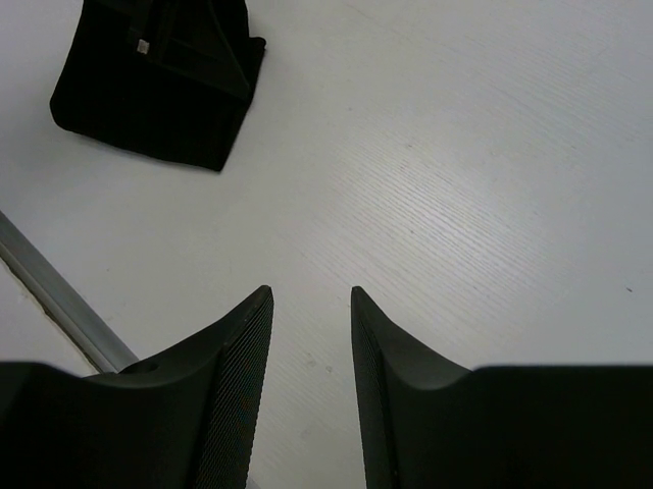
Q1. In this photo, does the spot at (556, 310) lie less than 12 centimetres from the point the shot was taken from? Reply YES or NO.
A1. NO

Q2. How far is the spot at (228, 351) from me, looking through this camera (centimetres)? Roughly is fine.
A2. 9 centimetres

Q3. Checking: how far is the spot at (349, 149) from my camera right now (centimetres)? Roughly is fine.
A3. 36 centimetres

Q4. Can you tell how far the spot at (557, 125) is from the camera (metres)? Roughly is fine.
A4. 0.33 metres

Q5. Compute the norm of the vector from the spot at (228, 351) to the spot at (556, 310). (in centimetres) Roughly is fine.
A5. 29 centimetres

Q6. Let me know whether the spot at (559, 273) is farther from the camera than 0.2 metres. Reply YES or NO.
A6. YES

